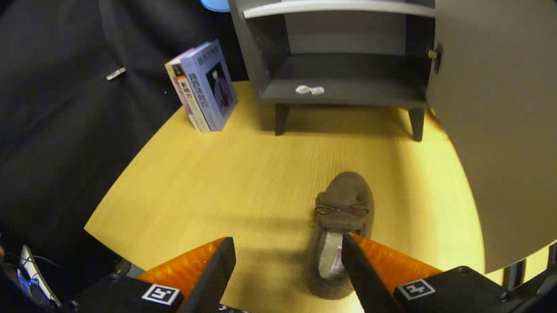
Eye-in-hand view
- Say how far the brown fuzzy shoe near (338,213) is from the grey shoe cabinet near (337,29).
(1) 79.5 cm
(2) 56.6 cm
(3) 40.3 cm
- (2)
- From the camera's point of view, is the brown fuzzy shoe near (338,213) or the small pale packet near (306,89) farther away?
(1) the small pale packet
(2) the brown fuzzy shoe
- (1)
- Which one is closer up, the grey shoe cabinet near (337,29) or the spot at (100,169)?
(1) the grey shoe cabinet near (337,29)
(2) the spot at (100,169)
- (1)
- I'd like the distance from the camera to the spot at (155,28).
(1) 29.7 cm
(2) 6.2 cm
(3) 65.2 cm
(4) 13.5 cm
- (3)
